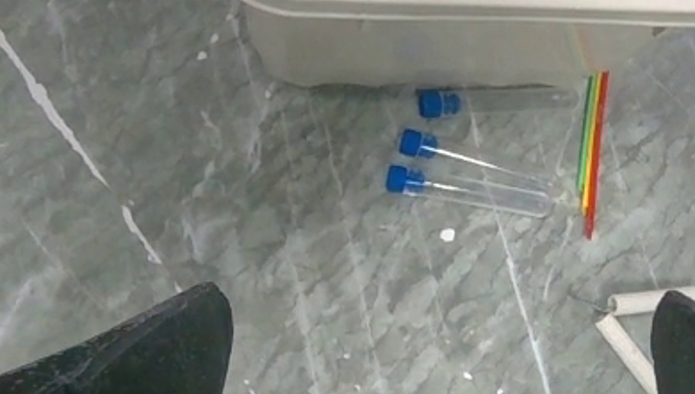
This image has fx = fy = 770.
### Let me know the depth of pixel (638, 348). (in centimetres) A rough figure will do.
It's 37 centimetres away.

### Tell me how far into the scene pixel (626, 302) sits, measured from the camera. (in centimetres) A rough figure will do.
It's 37 centimetres away.

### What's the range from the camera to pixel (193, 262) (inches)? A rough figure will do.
Approximately 14 inches.

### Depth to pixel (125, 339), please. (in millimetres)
It's roughly 115 millimetres from the lens.

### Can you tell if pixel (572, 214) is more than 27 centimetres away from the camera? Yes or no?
Yes

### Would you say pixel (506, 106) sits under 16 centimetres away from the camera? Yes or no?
No

